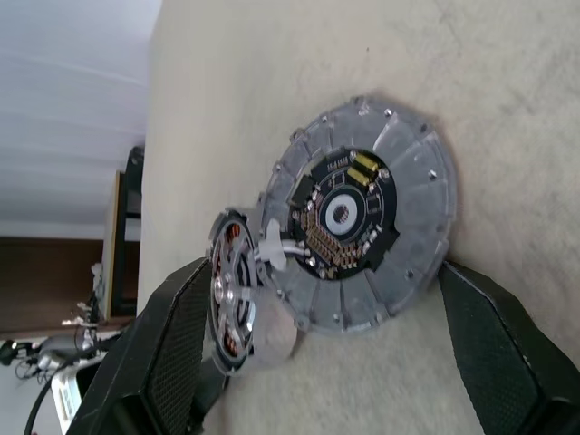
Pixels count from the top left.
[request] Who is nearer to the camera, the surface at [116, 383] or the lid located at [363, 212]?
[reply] The surface at [116, 383], I think.
